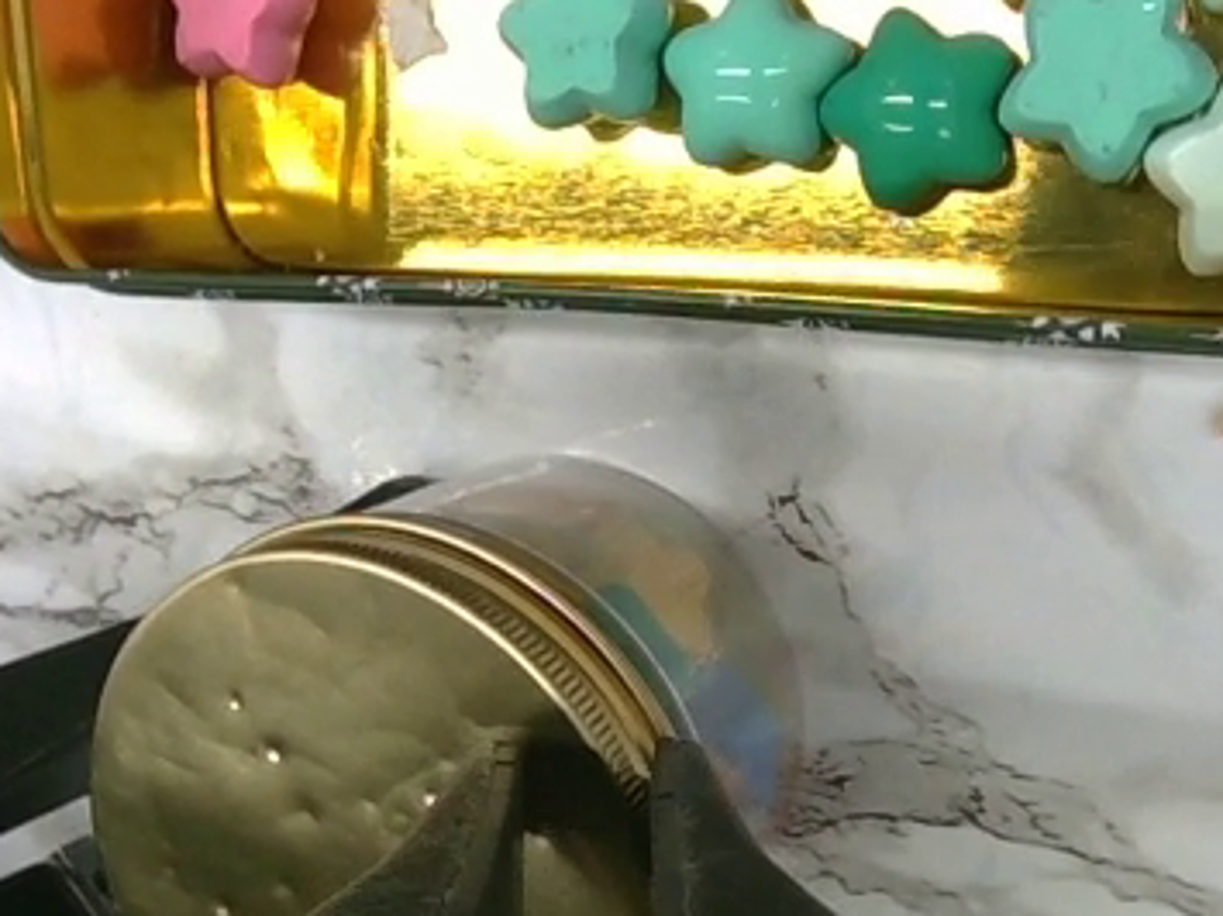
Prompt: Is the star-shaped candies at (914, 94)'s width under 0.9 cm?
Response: No.

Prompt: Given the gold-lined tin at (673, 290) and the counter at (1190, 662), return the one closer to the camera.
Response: The gold-lined tin.

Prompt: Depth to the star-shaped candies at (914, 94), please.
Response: ~16.4 cm.

